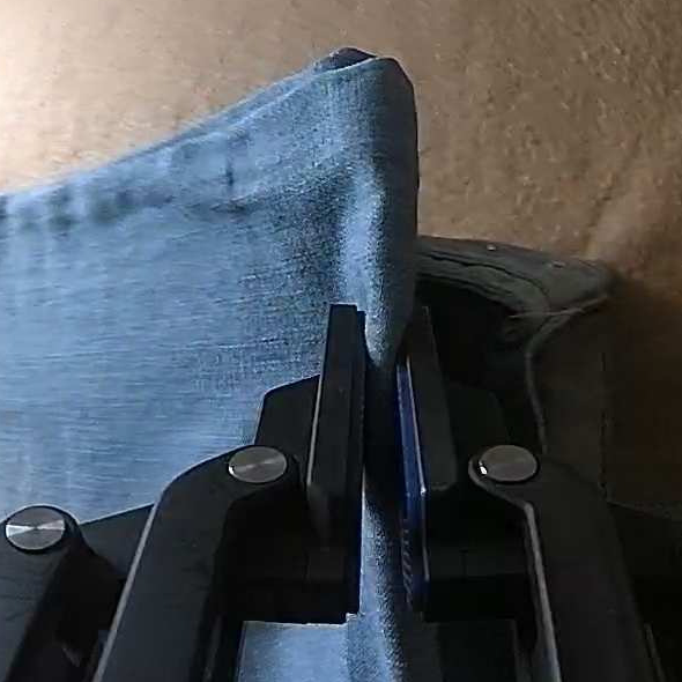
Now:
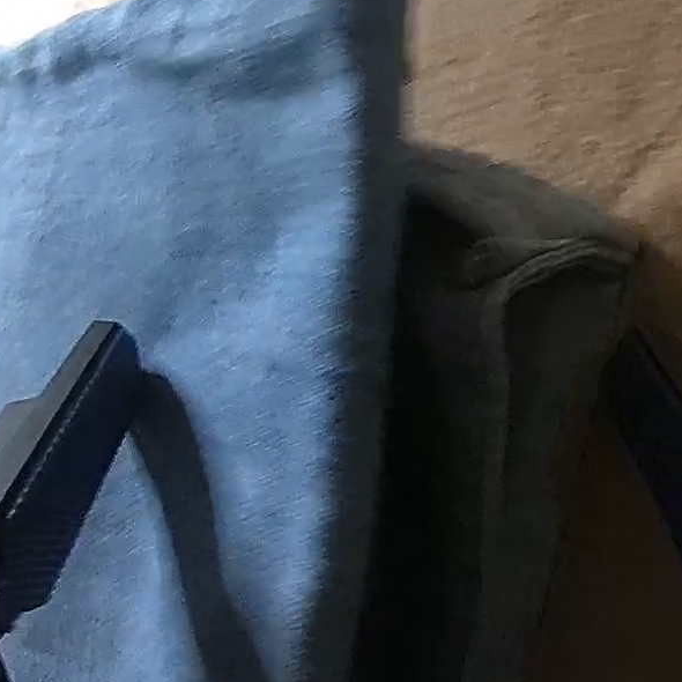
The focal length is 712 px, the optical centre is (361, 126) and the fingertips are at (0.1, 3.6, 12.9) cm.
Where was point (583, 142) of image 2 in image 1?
[549, 203]
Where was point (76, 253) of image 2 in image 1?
[148, 374]
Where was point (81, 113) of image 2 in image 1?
[129, 252]
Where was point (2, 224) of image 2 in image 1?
[58, 359]
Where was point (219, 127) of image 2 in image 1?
[285, 252]
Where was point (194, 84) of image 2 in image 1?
[254, 219]
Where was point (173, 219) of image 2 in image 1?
[251, 331]
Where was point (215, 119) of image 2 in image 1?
[281, 245]
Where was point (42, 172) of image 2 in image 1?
[92, 308]
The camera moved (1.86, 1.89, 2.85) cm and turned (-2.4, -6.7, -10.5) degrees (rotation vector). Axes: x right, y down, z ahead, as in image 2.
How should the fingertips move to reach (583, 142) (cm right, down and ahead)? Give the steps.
Match in image 1: (549, 203)
Lens distortion: small
With the camera's turn undone = (549, 203) rotated by (2.4, 6.7, 10.5) degrees = (624, 217)
Disparity in y = 217 - 142 = 75 px
Pixels from centre = 217 - 126 = 91 px
Depth = (focal length × move down - pixels from centre × move ahead) / disparity = (712 × 1.89 - 91 × 2.85) / 75 = (1345.68 - 259.35) / 75 = 1086.33 / 75 = 14.5 cm
Right of the camera ≈ 4.7 cm
Down from the camera ≈ 0.4 cm
From the fingertips = (right, down, depth) - fingertips = (4.7, 0.4, 14.5) - (0.1, 3.6, 12.9) = (4.6, -3.2, 1.6) cm
Between the fingers? no
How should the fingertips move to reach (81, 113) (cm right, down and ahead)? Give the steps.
Match in image 1: (129, 252)
Lens distortion: significant, but it mostly cancels in the depth
With the camera's turn undone = (129, 252) rotated by (2.4, 6.7, 10.5) degrees = (203, 183)
Disparity in x = 203 - 81 = 122 px
Pixels from centre = 203 - 361 = -158 px
Depth = (focal length × move right - pixels from centre × move ahead) / disparity = (712 × 1.86 - (-158) × 2.85) / 122 = (1324.32 - (-450.3)) / 122 = 1774.62 / 122 = 14.5 cm
Right of the camera ≈ -6.0 cm
Down from the camera ≈ -0.3 cm
From the fingertips = (right, down, depth) - fingertips = (-6.0, -0.3, 14.5) - (0.1, 3.6, 12.9) = (-6.1, -3.9, 1.6) cm
Between the fingers? no
